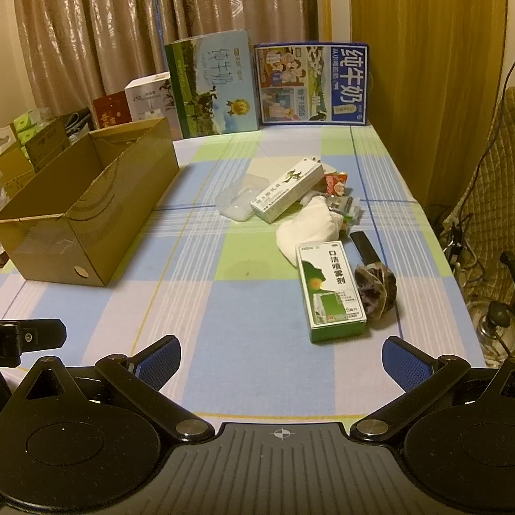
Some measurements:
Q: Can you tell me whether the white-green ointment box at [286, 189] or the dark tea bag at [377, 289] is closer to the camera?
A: the dark tea bag
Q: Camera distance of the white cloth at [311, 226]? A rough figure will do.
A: 15 inches
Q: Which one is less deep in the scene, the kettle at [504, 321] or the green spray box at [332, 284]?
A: the green spray box
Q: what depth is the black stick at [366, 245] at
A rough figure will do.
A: 16 inches
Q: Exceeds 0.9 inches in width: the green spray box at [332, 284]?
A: yes
